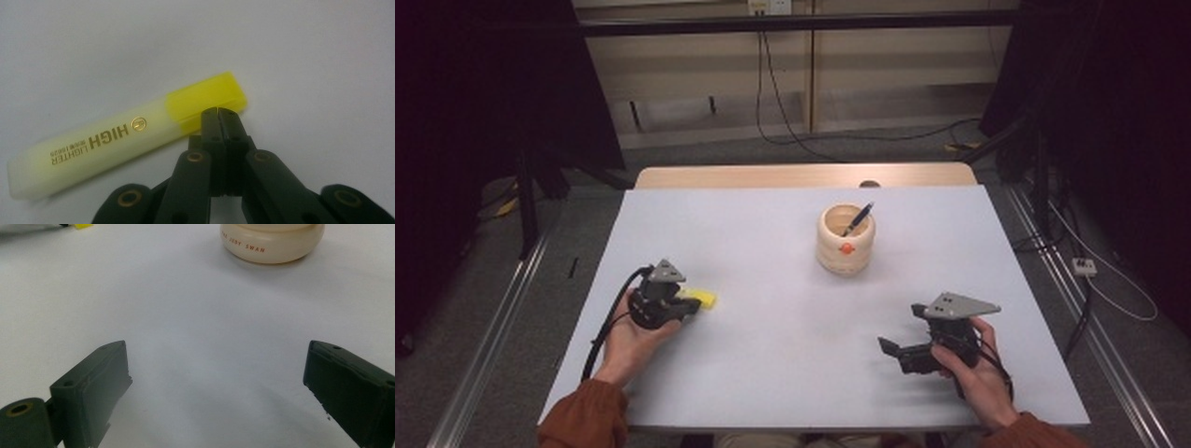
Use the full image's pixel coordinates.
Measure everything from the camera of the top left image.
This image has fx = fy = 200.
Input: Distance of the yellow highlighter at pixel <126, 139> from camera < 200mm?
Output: yep
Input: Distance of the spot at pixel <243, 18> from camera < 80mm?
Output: nope
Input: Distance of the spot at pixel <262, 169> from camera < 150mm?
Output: yep
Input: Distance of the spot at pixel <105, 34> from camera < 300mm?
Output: yep
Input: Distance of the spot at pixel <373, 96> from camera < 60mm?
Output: nope
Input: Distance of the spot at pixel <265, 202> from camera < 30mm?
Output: nope
